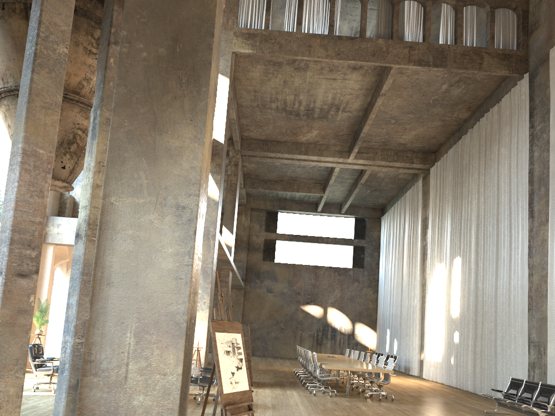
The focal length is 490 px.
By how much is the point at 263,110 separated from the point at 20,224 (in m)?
14.1

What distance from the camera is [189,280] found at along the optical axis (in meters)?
5.33

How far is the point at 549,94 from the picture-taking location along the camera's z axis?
40.9ft

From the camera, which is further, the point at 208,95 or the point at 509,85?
the point at 509,85

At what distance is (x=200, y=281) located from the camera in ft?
39.8

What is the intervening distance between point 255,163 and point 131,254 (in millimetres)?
18501

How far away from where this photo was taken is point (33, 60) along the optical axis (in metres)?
5.10

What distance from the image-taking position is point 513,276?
1265cm

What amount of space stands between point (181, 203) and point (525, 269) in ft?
32.7

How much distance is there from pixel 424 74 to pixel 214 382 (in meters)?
11.1

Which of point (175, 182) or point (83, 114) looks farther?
point (83, 114)

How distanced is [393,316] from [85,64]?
19884mm

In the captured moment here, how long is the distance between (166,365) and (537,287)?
33.0 feet

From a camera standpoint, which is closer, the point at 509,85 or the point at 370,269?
the point at 509,85

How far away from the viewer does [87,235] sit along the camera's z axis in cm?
654

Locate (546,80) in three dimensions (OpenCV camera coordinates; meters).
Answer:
(6.72, -3.15, 12.70)

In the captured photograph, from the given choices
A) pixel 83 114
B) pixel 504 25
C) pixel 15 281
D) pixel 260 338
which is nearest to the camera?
pixel 15 281

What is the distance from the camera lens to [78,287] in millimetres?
6358

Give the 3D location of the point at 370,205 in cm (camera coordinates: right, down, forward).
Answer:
(552, -14, 2934)

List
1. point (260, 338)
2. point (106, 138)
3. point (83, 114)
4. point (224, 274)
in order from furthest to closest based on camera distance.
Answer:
1. point (260, 338)
2. point (224, 274)
3. point (83, 114)
4. point (106, 138)

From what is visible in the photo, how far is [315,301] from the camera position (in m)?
28.6

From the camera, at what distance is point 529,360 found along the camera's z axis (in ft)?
38.1

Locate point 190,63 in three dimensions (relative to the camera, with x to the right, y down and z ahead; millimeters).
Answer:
(-1012, -1666, 5967)
